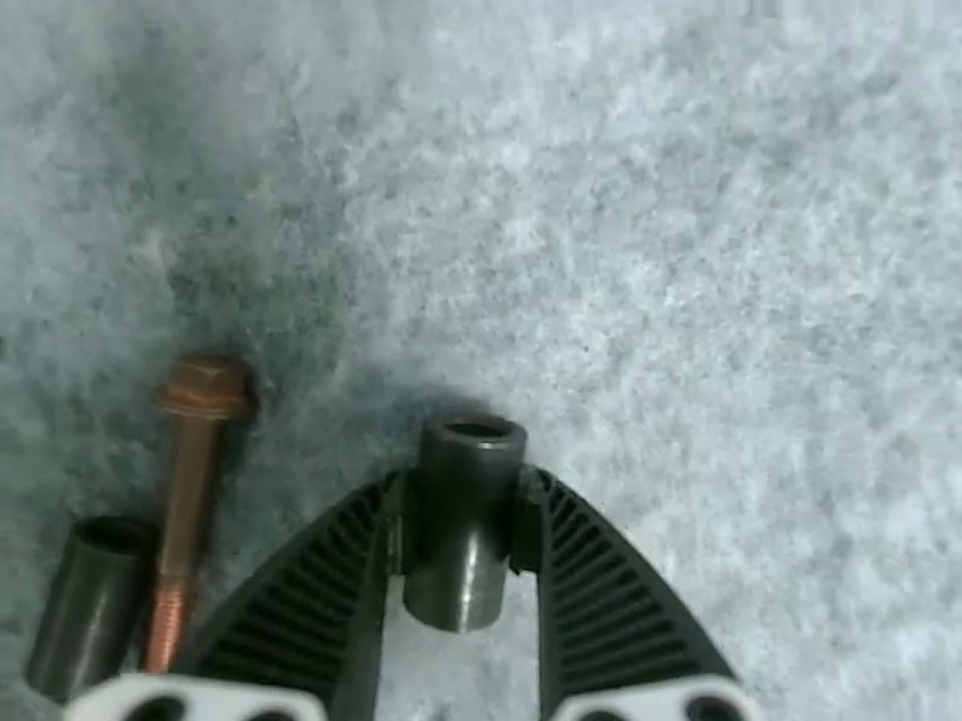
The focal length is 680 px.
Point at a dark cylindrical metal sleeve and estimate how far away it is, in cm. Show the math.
Location: (101, 585)
Opposite edges: (48, 594), (134, 624)
Apparent span = sqrt((134 - 48)**2 + (624 - 594)**2) = 91 px
Real span ~ 1.8 cm
Depth = focal length * real span / apparent span = 680 * 1.8 / 91 = 13.5 cm
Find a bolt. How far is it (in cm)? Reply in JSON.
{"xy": [202, 397], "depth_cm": 13.3}
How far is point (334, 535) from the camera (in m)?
0.104
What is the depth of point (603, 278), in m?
0.132
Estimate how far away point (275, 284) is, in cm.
14.1
